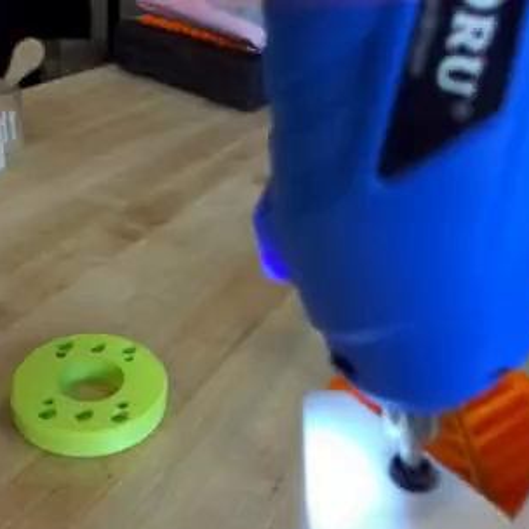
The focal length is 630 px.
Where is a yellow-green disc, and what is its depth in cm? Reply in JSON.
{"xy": [91, 376], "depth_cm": 38.7}
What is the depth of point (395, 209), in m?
0.070
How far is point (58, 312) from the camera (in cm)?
44.5
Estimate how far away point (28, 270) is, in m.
0.480
